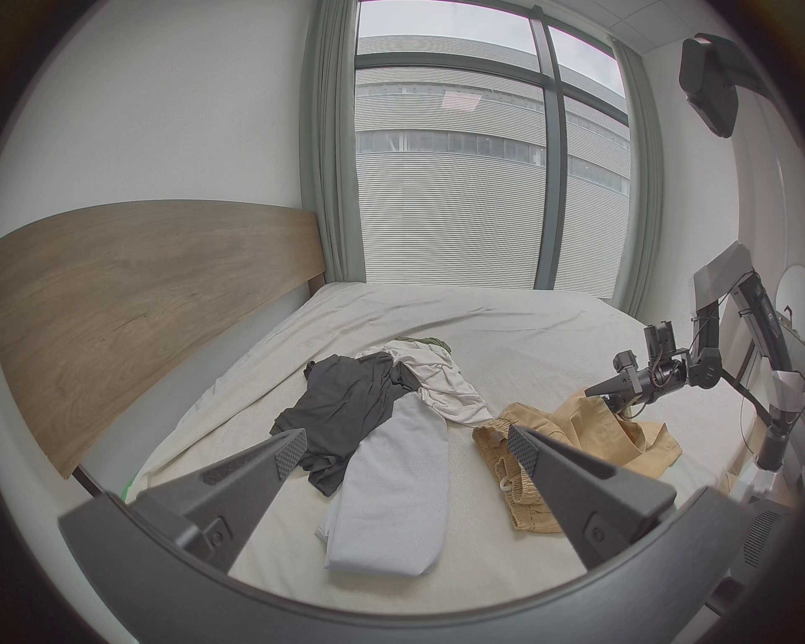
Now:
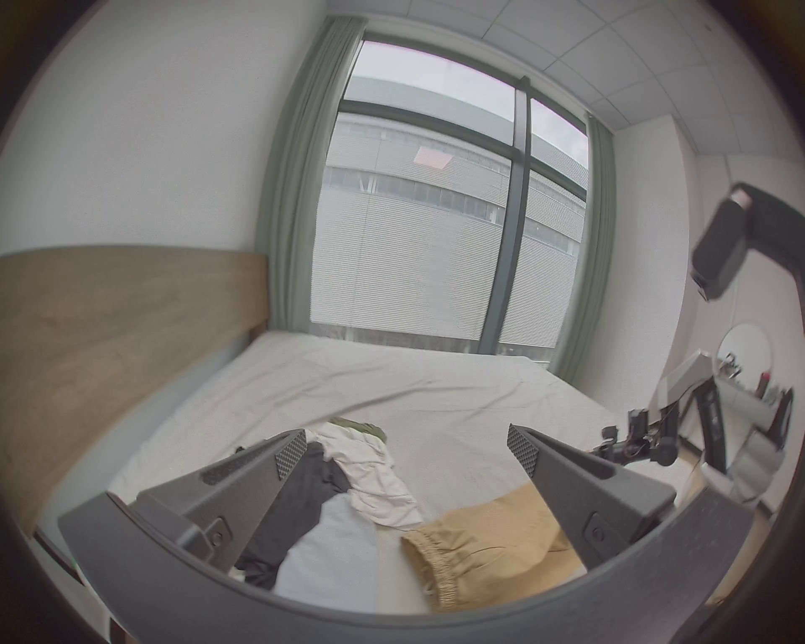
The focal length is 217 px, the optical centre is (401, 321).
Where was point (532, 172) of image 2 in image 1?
[569, 105]
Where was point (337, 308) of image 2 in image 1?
[390, 258]
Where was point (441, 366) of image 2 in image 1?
[497, 300]
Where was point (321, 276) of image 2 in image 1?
[371, 229]
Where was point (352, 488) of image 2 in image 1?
[422, 387]
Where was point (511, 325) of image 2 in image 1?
[567, 266]
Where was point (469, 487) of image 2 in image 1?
[537, 392]
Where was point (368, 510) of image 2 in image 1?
[438, 405]
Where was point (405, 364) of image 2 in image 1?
[461, 299]
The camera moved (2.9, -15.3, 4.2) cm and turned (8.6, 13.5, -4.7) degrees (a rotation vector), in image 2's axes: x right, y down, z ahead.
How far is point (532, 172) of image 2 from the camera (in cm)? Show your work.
In image 1: (569, 105)
Lens distortion: too large to triangulate
Estimated depth ≈ 139.1 cm
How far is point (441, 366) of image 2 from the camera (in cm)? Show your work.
In image 1: (497, 300)
Lens distortion: small
With the camera's turn undone = (497, 300) rotated by (-8.6, -13.5, 4.7) degrees = (441, 338)
Disparity in y = 338 - 366 = -28 px
Pixels from centre = 338 - 321 = 17 px
Depth = (focal length × move down - pixels from centre × move ahead) / disparity = (217 × (-15.3) - 17 × 4.2) / (-28) = (-3320.1 - 71.4) / (-28) = -3391.5 / (-28) = 121.1 cm
